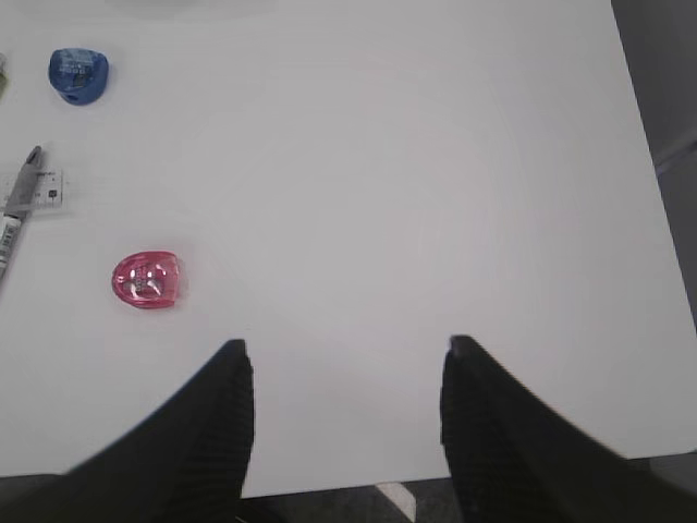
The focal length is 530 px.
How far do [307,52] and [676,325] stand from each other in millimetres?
347

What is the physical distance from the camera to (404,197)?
0.403 m

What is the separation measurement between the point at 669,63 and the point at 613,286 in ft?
1.298

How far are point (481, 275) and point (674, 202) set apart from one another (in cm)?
45.4

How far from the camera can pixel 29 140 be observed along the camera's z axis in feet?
1.290

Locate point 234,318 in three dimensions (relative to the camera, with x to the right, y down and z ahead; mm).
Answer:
(-80, 54, 369)

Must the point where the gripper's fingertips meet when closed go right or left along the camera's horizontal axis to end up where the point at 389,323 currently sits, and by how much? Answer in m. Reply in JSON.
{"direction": "right", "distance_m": 0.028}

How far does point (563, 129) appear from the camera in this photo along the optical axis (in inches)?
16.85

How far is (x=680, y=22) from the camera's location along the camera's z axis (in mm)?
610

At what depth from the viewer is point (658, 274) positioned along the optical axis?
40.0 centimetres

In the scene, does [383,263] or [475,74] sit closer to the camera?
[383,263]

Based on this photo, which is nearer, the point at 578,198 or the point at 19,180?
the point at 19,180

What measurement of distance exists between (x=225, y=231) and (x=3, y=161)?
16.7cm

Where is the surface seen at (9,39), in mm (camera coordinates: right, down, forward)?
(-263, -155, 414)

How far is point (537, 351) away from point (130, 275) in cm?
28.4

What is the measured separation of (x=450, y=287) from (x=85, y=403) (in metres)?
0.256

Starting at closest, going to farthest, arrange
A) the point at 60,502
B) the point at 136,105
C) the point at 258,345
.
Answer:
the point at 60,502
the point at 258,345
the point at 136,105

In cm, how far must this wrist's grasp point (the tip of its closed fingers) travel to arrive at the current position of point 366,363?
25.3

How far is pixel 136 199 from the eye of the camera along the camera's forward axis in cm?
38.7

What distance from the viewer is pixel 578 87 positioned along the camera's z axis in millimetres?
439

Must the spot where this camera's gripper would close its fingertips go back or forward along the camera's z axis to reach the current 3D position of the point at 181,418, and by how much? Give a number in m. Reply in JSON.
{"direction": "back", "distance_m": 0.038}

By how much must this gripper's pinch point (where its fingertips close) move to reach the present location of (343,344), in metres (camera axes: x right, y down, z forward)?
(-0.004, 0.046, 0.249)

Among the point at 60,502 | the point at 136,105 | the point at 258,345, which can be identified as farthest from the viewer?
the point at 136,105

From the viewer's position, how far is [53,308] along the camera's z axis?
0.361 m

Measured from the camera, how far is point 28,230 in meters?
0.375

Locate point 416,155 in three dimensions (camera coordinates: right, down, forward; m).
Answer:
(0.051, -0.066, 0.413)
